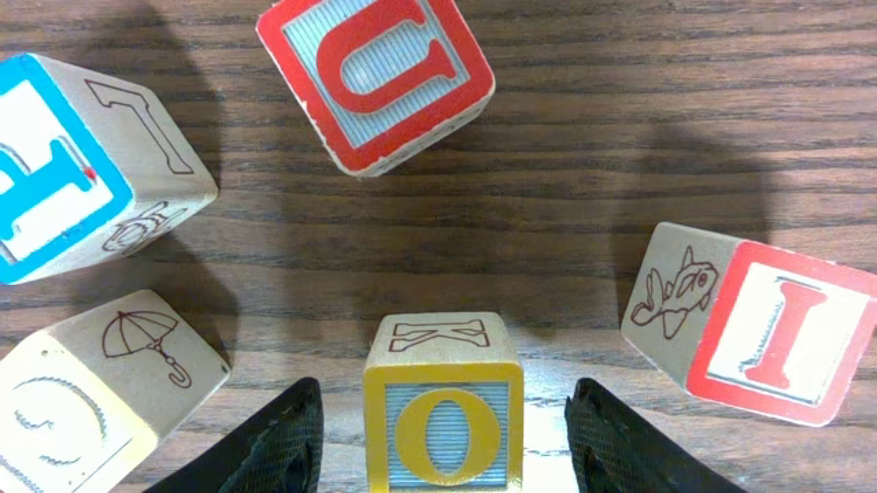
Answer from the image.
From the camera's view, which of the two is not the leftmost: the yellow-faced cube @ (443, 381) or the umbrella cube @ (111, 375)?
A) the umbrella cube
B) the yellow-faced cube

B)

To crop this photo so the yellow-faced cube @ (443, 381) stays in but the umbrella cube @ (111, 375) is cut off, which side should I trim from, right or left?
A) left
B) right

A)

